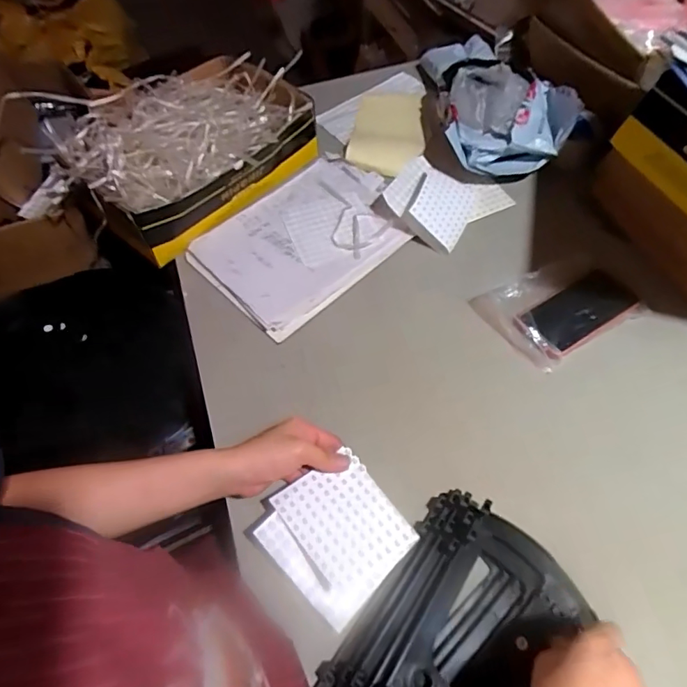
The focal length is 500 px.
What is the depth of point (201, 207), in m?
0.727
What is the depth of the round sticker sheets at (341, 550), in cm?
51.3
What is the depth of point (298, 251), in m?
0.750
